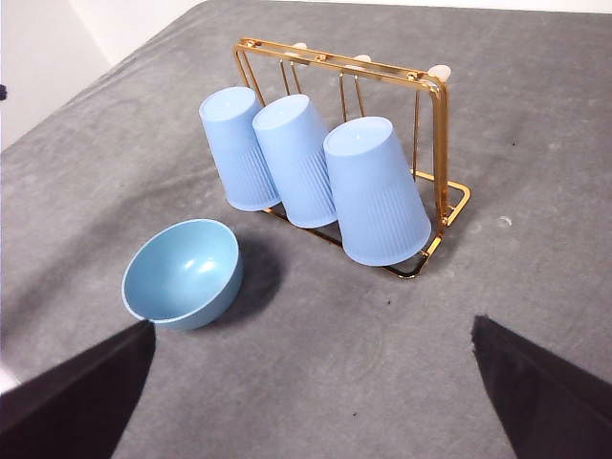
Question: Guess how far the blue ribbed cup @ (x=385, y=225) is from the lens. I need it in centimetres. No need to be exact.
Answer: Roughly 35 centimetres

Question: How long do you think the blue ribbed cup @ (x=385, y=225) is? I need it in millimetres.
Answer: Roughly 124 millimetres

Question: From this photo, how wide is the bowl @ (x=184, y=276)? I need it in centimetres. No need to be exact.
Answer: Roughly 12 centimetres

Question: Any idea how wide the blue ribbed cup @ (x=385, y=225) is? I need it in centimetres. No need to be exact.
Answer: Roughly 7 centimetres

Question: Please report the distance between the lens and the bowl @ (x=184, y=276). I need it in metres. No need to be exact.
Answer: Roughly 0.46 metres

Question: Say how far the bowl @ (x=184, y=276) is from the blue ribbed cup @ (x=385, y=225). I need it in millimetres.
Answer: Roughly 236 millimetres

